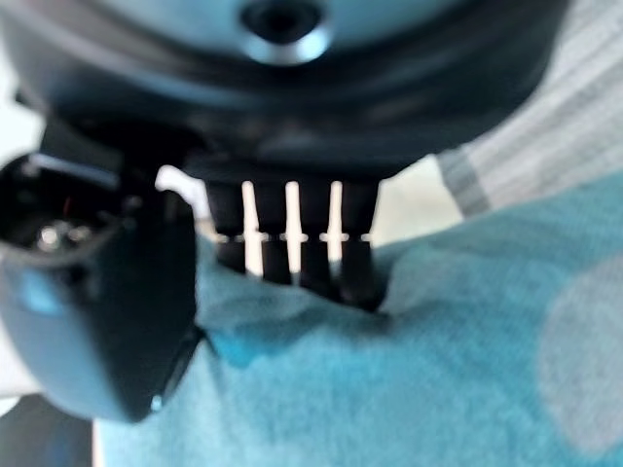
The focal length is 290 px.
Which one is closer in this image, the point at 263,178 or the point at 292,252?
the point at 263,178

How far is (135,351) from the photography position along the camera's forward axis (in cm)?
7.9

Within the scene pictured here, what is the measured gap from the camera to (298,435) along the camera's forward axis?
0.102m

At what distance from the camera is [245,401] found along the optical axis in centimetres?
10.3

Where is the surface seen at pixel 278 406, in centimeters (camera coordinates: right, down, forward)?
(-1.1, 5.7, 10.4)

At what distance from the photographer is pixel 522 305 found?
0.339 ft

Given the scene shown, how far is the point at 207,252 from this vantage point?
127mm

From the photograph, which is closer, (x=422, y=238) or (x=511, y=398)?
(x=511, y=398)

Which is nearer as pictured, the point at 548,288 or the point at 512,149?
the point at 548,288

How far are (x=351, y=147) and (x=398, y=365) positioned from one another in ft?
0.261

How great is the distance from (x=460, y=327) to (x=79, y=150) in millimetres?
122

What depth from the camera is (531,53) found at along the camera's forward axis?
0.165ft

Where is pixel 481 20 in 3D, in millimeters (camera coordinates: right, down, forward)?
(25, -33, 43)

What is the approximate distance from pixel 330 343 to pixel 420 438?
4.0cm

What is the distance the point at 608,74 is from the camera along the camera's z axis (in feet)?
1.443

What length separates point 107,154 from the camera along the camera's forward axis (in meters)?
0.063

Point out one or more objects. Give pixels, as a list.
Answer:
- cushion (408, 390)

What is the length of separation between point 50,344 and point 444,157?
0.764 m
